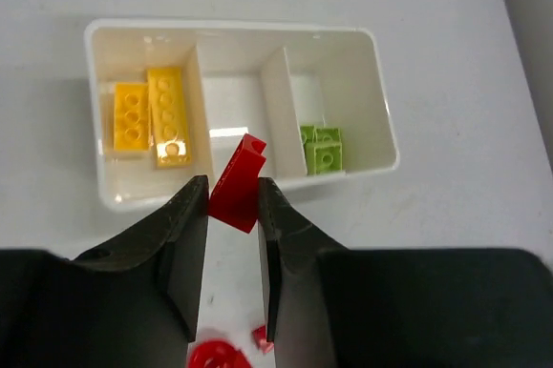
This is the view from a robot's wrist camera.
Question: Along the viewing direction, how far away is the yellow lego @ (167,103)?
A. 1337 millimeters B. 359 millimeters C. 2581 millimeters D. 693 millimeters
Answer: B

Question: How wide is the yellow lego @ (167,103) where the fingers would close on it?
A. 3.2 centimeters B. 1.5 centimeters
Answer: A

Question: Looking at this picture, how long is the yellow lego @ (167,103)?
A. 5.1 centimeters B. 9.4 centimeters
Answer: B

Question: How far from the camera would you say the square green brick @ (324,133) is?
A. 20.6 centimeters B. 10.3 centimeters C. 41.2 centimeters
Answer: C

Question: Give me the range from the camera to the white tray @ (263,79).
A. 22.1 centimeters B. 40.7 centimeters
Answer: B

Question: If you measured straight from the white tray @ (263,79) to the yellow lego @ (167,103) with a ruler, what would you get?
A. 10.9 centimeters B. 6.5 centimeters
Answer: A

